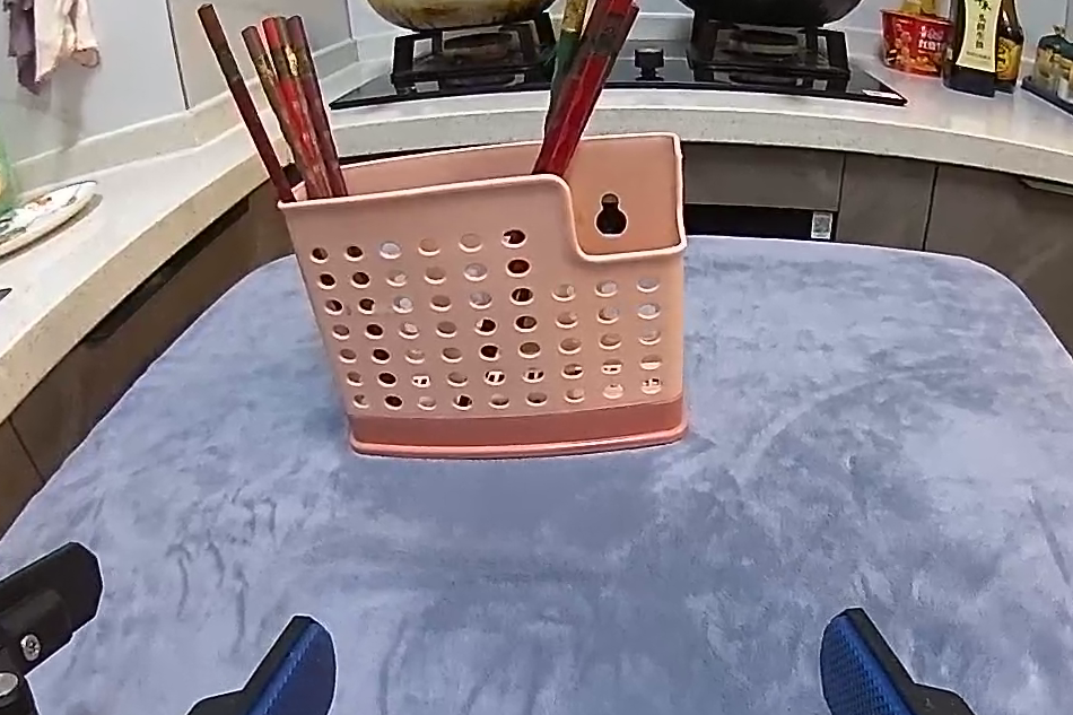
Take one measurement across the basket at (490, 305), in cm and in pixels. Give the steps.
Real size ≈ 16.0 cm
Edge pixels: (480, 146), (500, 455)
Size in pixels = √((500 − 480)² + (455 − 146)²) = 310 px
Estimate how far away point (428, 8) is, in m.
0.81
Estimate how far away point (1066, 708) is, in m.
0.22
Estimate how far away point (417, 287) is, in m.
0.31
